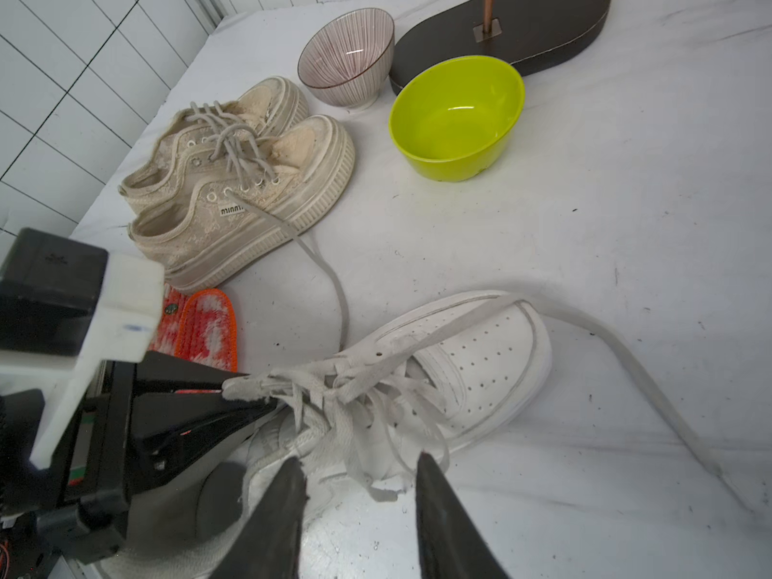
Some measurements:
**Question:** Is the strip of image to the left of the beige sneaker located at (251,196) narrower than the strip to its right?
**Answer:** Yes

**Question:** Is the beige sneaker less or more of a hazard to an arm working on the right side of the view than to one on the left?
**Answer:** Less

